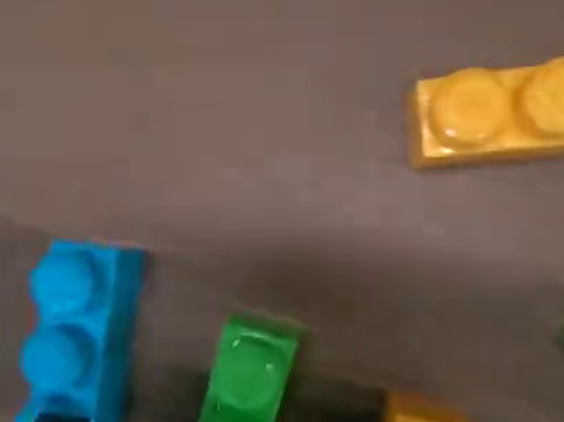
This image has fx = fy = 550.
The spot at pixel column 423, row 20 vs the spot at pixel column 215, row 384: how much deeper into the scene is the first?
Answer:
approx. 4.9 cm
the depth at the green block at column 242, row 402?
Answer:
approx. 20.2 cm
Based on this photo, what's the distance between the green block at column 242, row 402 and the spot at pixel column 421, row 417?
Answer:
approx. 7.4 cm
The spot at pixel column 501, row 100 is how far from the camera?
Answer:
approx. 20.0 cm
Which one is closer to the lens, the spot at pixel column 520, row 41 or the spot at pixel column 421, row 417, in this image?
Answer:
the spot at pixel column 421, row 417
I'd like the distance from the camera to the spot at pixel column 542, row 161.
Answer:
approx. 25.1 cm
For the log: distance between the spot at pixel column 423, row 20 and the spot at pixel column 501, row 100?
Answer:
approx. 7.6 cm
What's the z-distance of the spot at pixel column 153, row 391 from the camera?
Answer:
approx. 26.1 cm
